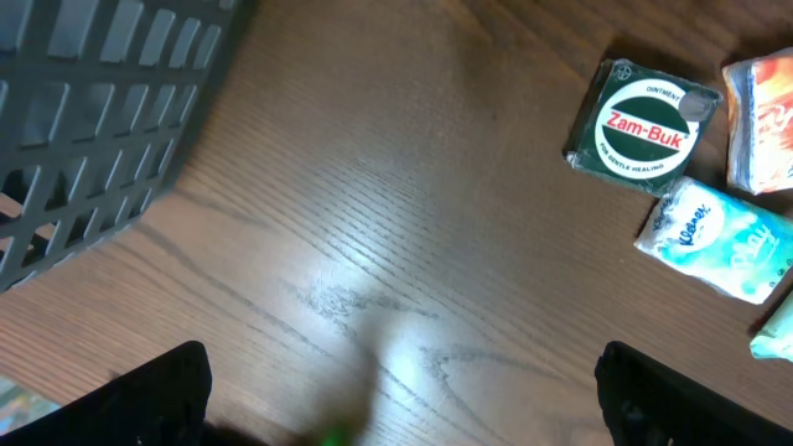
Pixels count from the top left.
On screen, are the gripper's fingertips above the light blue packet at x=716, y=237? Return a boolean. false
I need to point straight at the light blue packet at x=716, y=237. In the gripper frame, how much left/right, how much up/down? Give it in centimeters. right 18.6, down 3.7
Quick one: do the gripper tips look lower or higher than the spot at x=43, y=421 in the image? higher
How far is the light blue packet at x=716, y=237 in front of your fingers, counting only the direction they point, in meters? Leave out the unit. 0.135
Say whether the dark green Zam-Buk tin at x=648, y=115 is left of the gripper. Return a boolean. false
